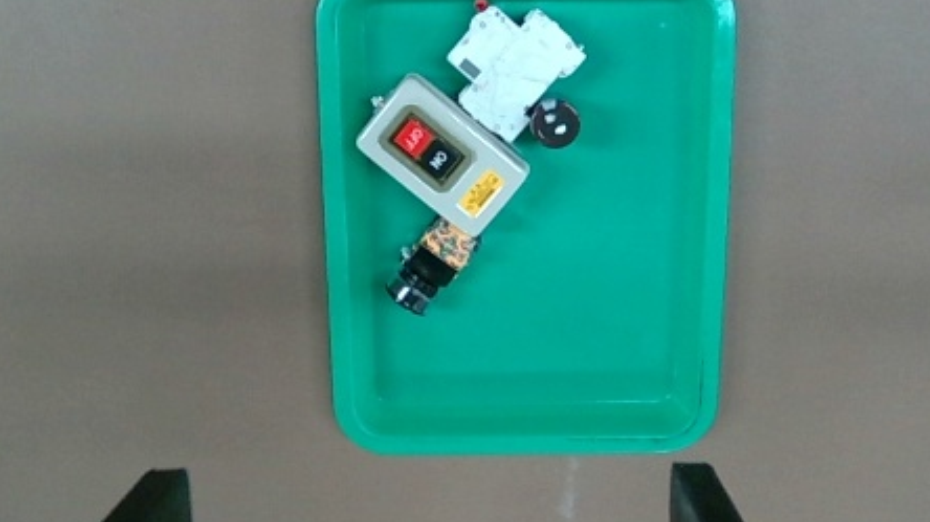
Is the robot's tool lined up with the green tray located at (x=574, y=342), allowing 5 cm of error? Return a boolean.
false
Project the fingertip-to-green tray located at (x=574, y=342) vector onto the approach axis: how long is it (centimetres)?
Ignoring sideways offset, the green tray located at (x=574, y=342) is ahead of the fingertips along the gripper's axis by 40.8 cm.
